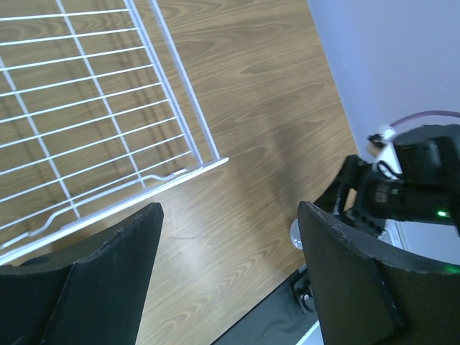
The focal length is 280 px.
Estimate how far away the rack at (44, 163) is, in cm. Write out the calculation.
Real size ≈ 27.4 cm
Opposite edges: (26, 15), (114, 214)
Size in pixels = √((114 - 26)² + (214 - 15)²) = 218 px
Distance from the camera = focal length · real size / size in pixels = 280 · 27.4 / 218 = 35.2 cm
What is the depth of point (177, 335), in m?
0.42
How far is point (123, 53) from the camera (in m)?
0.41
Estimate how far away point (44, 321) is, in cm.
6.1
